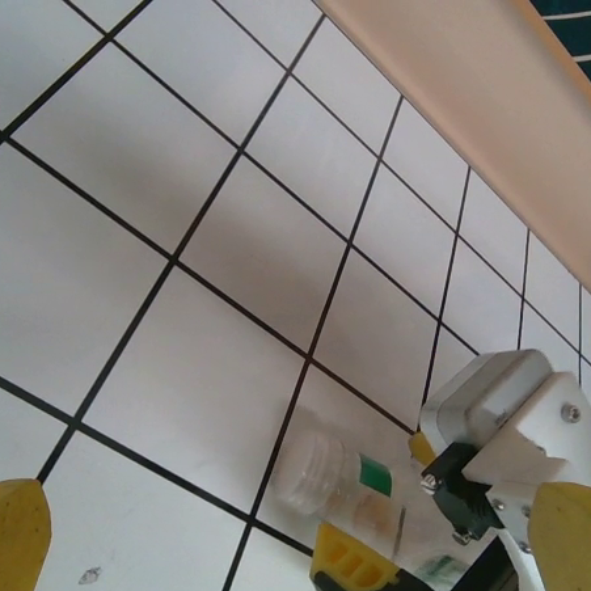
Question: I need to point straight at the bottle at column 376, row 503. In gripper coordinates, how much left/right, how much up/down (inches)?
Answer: 1.8 inches right and 5.2 inches down.

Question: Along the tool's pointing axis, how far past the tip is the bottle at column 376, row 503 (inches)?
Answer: Roughly 5.0 inches.

